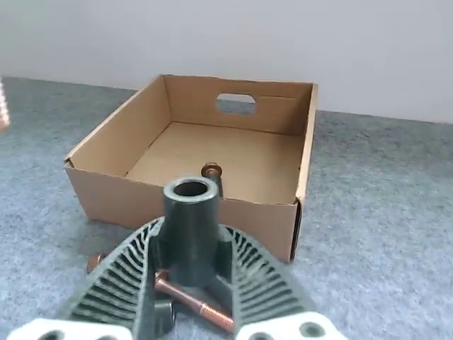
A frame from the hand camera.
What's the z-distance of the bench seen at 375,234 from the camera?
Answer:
26.3 cm
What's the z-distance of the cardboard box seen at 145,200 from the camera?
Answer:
23.6 cm
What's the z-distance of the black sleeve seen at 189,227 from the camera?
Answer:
10.1 cm
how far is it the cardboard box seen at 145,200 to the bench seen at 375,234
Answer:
18.6 cm
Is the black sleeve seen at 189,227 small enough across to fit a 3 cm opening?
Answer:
Yes
